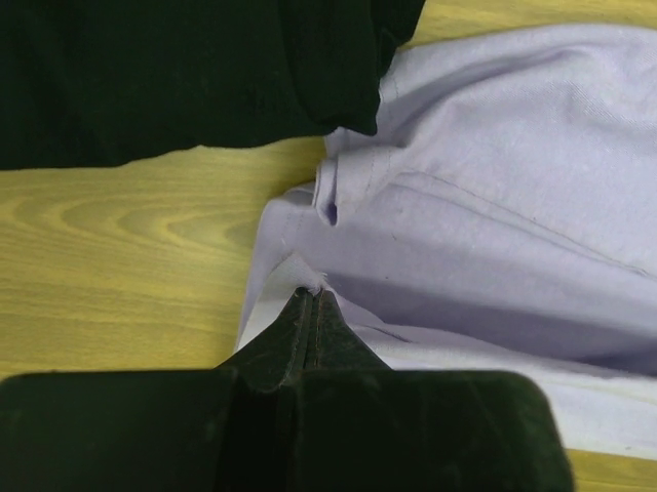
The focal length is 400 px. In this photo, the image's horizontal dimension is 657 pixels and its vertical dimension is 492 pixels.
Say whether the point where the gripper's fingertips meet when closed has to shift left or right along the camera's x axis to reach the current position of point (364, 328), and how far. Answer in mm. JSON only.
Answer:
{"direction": "right", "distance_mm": 23}

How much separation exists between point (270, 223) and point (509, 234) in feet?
0.41

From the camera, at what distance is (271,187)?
19.2 cm

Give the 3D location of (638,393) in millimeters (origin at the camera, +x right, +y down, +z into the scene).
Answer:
(189, 87, 244)

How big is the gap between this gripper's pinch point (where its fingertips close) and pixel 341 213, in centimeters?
4.0

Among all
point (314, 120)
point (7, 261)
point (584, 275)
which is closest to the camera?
point (314, 120)

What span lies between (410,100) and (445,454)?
0.17m

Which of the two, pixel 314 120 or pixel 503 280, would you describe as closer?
pixel 314 120

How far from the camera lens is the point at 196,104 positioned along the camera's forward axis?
0.14 metres

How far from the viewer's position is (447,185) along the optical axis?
19.4 cm

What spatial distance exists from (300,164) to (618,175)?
159 millimetres

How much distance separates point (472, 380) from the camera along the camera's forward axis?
0.109 ft

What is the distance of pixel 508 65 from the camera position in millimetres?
174

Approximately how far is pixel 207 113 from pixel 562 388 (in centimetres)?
23.9

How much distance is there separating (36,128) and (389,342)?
17.6 cm

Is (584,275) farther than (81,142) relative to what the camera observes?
Yes

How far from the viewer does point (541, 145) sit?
191mm

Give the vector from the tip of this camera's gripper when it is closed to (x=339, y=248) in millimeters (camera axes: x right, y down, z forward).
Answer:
(10, -18, 57)

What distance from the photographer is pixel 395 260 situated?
21.2 centimetres

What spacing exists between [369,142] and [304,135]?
0.04 m

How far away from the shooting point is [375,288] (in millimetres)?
217

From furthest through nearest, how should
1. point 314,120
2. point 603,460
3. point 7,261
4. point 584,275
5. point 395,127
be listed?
point 603,460, point 584,275, point 7,261, point 395,127, point 314,120

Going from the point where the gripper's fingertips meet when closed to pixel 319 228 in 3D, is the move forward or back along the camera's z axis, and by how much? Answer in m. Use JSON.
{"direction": "forward", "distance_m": 0.049}

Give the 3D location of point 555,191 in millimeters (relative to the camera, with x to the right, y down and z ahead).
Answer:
(113, -31, 201)

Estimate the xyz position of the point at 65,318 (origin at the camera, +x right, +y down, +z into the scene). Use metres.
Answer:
(-0.142, 0.036, 0.212)

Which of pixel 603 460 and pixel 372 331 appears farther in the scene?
pixel 603 460

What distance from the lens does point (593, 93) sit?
0.18 meters
